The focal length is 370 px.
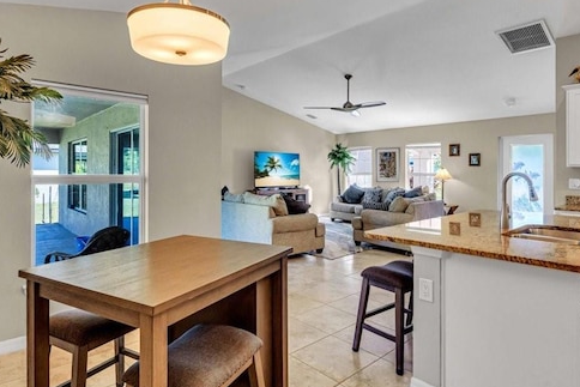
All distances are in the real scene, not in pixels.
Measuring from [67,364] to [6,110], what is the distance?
1.81 metres

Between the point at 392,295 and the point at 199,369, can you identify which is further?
the point at 392,295

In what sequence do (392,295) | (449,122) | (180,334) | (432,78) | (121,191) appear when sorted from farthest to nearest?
(449,122) → (432,78) → (392,295) → (121,191) → (180,334)

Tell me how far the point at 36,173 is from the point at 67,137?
393 millimetres

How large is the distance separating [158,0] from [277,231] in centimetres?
332

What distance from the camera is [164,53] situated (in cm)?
168

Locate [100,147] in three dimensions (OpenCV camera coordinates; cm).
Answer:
(-167, -40, 320)

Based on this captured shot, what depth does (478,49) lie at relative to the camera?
5.09 m

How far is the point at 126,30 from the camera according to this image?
10.3 feet

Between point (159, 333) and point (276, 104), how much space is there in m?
8.38

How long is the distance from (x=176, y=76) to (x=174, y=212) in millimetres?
1319

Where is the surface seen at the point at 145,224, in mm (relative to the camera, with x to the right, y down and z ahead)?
(-1335, 285, 3396)

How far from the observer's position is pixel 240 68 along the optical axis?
20.7 ft

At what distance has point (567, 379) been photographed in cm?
169

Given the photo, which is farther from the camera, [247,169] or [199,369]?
[247,169]

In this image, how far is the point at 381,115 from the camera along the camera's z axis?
8684 mm

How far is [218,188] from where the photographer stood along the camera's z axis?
3895 millimetres

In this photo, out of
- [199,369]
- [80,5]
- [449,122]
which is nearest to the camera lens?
[199,369]

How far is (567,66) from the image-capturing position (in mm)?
4183

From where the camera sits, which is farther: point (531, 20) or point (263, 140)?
point (263, 140)

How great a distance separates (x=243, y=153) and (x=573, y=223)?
6960 mm

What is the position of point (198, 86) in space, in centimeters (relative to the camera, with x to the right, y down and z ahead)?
(-93, -108, 367)

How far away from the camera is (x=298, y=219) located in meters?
5.44
